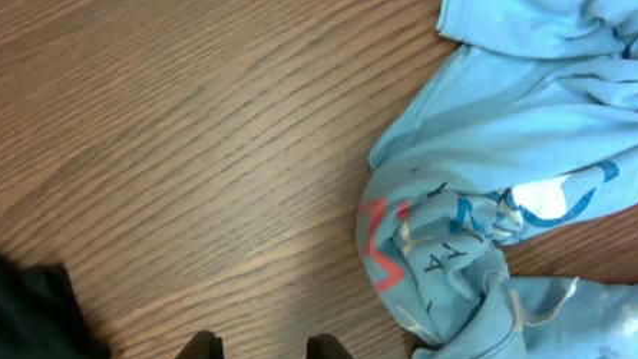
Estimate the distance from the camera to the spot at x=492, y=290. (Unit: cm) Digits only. 26.6
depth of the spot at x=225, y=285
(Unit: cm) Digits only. 32.1
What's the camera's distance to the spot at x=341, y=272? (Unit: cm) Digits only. 32.3
